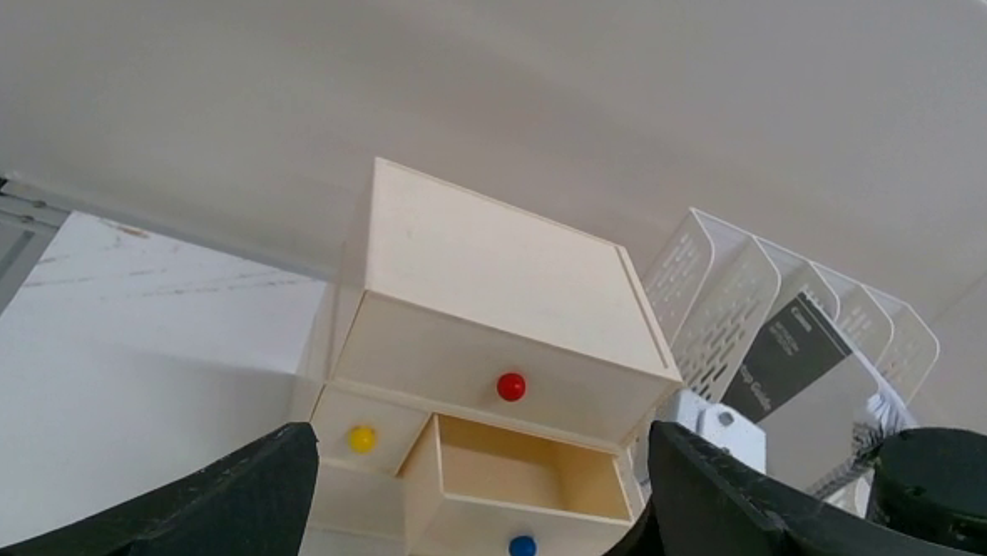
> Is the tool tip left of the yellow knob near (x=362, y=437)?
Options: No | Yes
No
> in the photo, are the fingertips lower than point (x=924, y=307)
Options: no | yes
yes
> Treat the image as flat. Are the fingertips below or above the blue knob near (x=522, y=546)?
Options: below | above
above
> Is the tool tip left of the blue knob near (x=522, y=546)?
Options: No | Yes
Yes
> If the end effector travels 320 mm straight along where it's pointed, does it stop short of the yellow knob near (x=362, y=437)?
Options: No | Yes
No
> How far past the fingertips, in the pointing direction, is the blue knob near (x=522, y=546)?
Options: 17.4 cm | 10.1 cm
10.1 cm
